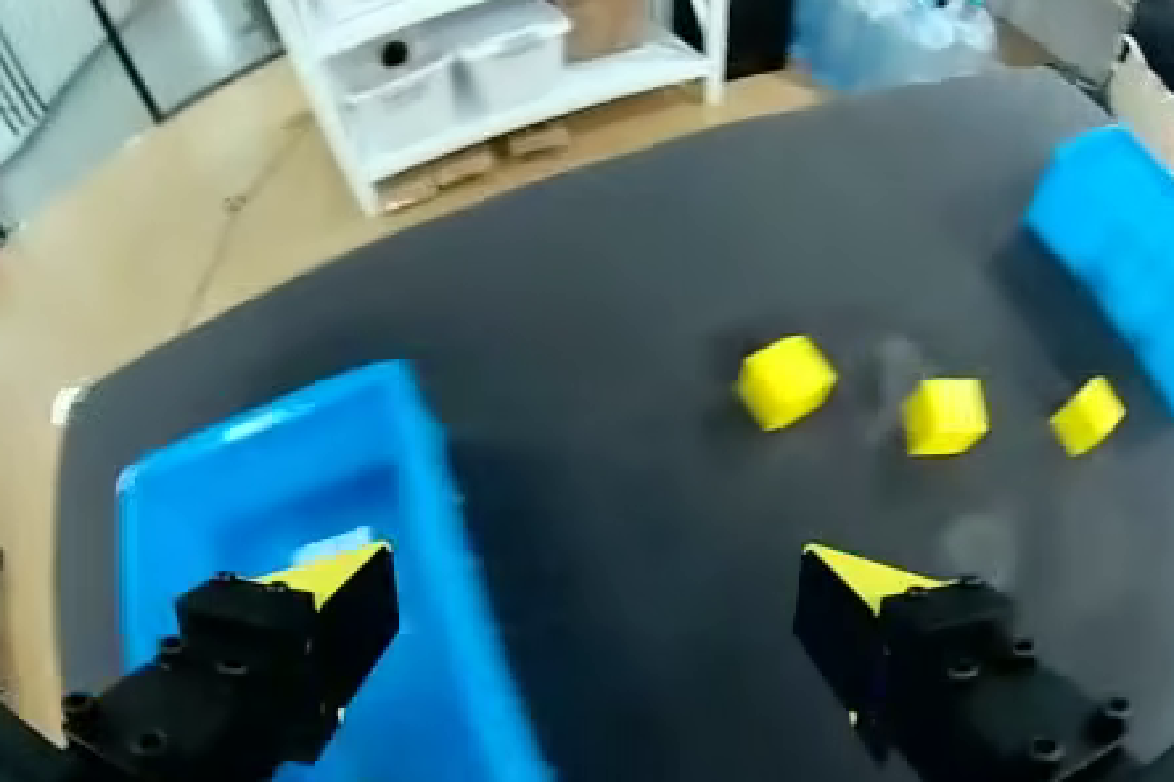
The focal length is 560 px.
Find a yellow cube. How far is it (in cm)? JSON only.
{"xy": [789, 376], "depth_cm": 25.7}
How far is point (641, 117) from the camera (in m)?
1.589
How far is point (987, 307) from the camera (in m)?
0.302
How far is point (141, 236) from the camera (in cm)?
155.2
